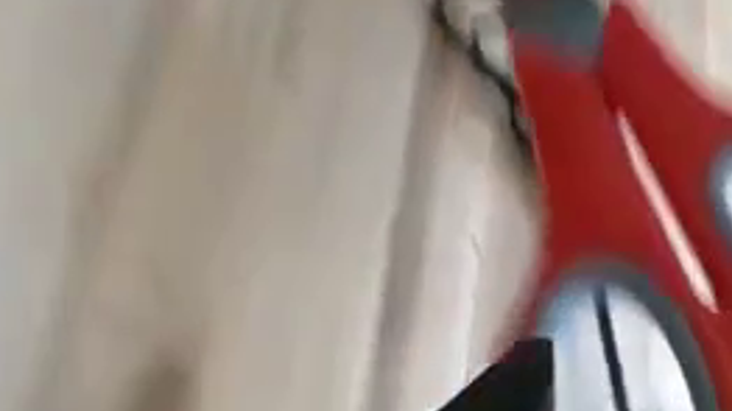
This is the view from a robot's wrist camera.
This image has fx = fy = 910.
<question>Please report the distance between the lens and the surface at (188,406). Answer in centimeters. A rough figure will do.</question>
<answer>25 centimeters</answer>
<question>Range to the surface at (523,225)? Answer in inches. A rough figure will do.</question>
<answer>14 inches</answer>
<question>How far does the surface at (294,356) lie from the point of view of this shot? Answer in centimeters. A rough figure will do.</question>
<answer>27 centimeters</answer>
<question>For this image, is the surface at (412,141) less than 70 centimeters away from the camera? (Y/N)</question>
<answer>Y</answer>
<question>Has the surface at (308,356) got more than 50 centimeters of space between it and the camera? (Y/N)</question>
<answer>N</answer>
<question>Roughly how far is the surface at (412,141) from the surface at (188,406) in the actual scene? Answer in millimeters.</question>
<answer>126 millimeters</answer>
